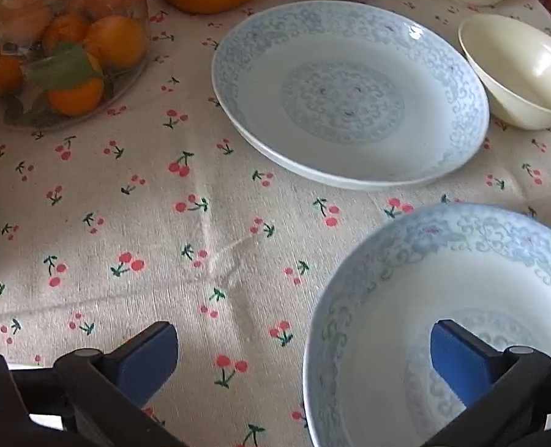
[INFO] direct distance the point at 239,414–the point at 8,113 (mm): 239
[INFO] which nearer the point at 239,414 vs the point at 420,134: point at 239,414
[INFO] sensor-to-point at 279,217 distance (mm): 245
